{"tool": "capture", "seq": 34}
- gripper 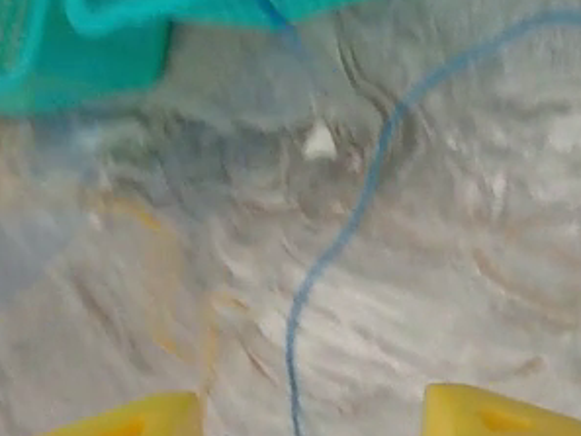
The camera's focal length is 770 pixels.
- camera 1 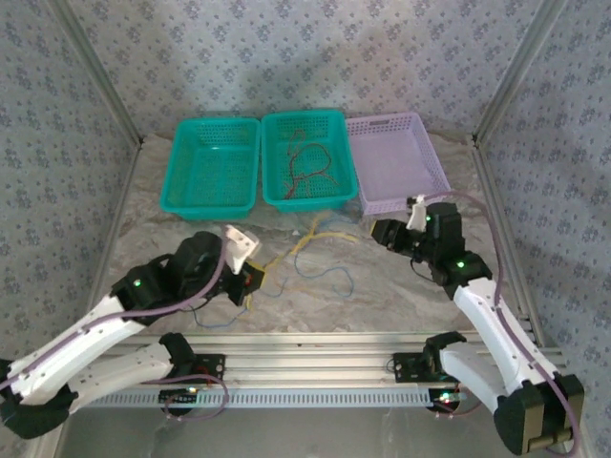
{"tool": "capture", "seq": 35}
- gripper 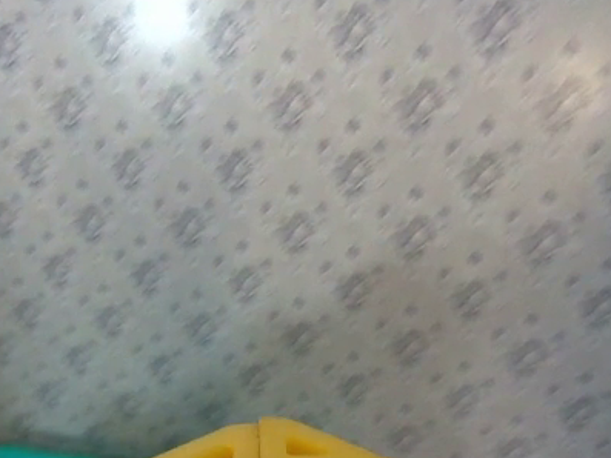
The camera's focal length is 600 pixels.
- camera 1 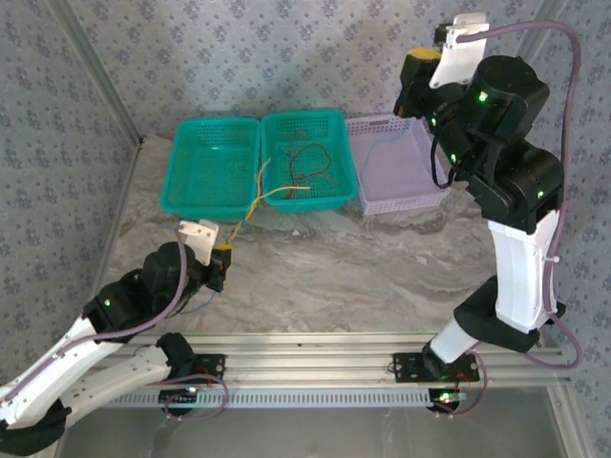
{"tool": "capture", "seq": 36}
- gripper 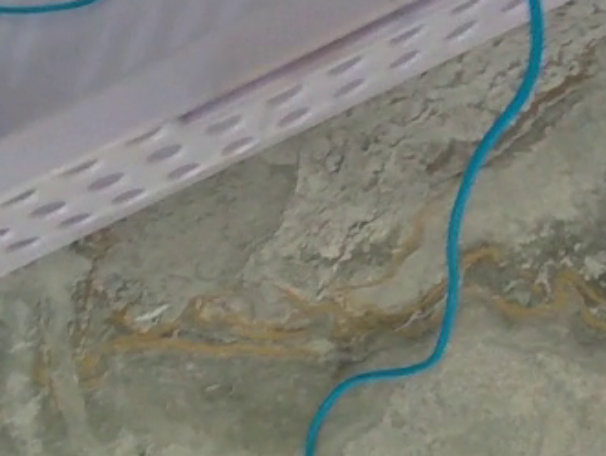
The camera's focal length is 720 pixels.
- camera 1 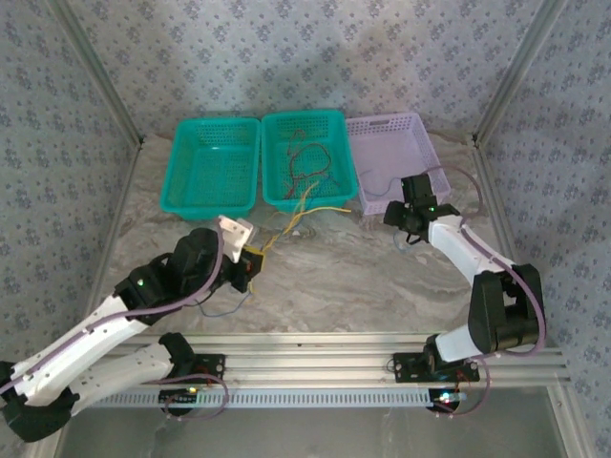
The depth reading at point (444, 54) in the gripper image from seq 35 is 20.5 inches.
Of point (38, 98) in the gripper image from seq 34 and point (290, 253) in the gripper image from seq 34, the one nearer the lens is point (290, 253) in the gripper image from seq 34.
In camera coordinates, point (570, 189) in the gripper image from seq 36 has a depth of 7.4 inches.
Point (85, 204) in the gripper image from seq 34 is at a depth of 20.7 inches.
